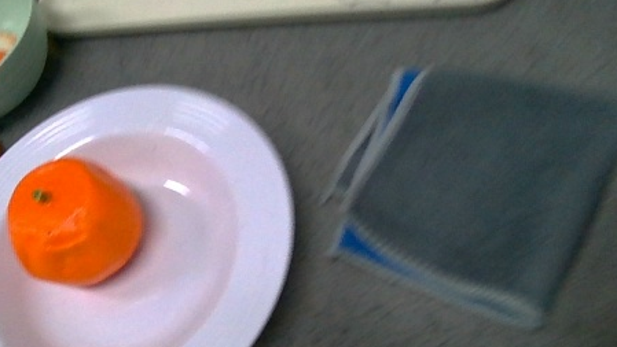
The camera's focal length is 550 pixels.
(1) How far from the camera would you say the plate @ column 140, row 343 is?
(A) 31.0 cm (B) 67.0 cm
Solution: A
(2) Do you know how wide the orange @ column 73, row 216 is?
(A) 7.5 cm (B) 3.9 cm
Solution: A
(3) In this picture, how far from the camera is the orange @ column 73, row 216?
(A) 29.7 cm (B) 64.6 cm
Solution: A
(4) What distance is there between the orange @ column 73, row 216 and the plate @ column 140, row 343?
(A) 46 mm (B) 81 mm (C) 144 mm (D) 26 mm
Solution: B
